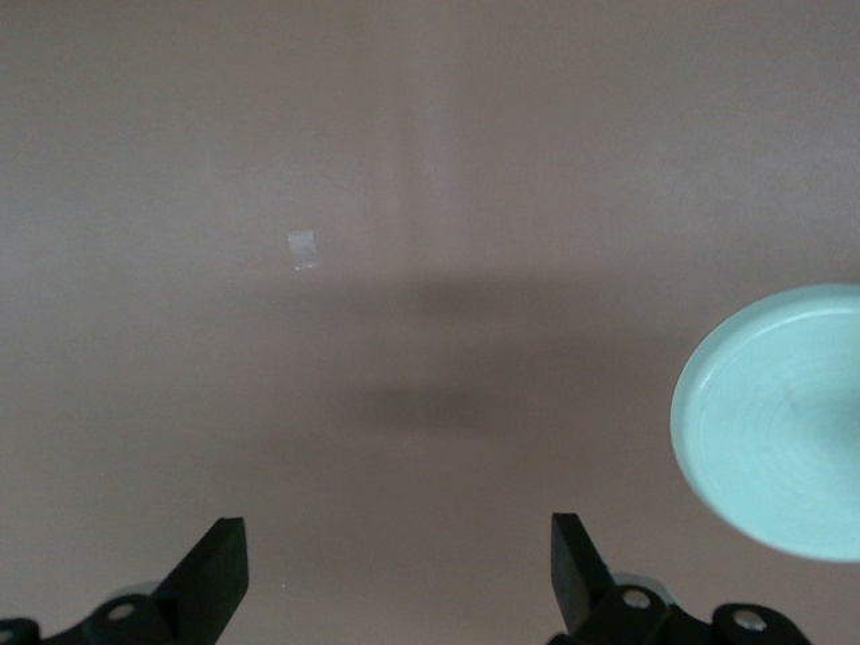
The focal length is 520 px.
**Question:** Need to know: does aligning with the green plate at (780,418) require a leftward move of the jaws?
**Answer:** No.

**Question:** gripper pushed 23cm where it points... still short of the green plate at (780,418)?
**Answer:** No.

